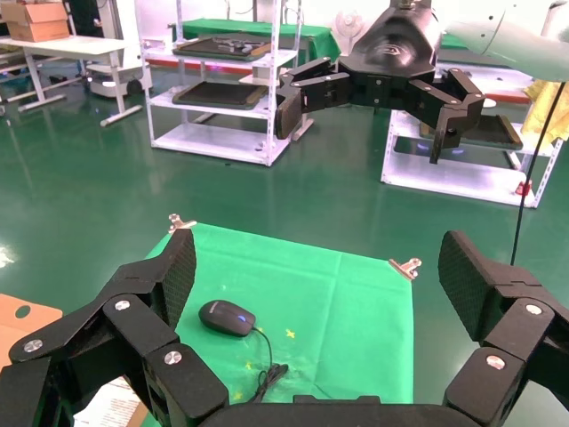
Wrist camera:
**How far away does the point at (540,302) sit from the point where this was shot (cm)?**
roughly 10.4 centimetres

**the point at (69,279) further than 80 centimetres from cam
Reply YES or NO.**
YES

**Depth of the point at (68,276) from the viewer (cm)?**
roughly 177.6 centimetres

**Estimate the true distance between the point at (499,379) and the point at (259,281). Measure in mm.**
roughly 757 millimetres

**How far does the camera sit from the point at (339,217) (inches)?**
roughly 86.4 inches

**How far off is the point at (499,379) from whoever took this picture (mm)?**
roughly 77 millimetres

